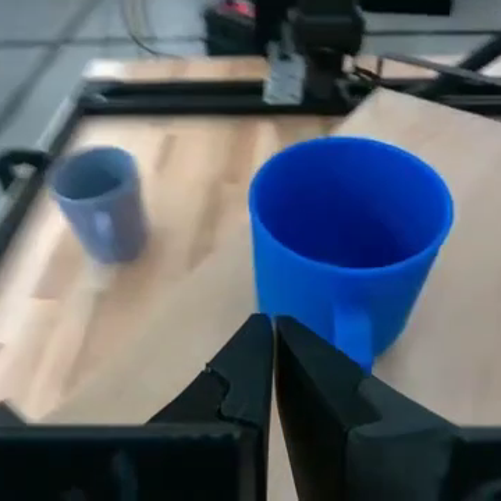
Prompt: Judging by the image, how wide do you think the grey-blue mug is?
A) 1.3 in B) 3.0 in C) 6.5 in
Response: B

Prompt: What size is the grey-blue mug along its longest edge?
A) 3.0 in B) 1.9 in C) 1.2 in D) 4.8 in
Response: D

